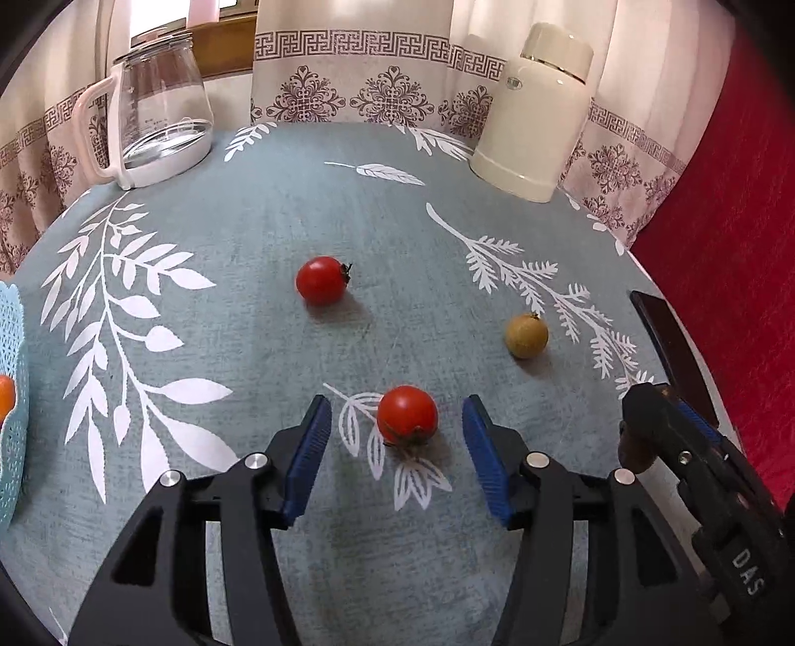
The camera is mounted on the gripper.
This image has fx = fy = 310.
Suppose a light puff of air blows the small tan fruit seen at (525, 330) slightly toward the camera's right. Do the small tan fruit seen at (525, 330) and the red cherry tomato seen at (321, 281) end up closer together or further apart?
Further apart

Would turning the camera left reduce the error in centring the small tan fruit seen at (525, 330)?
No

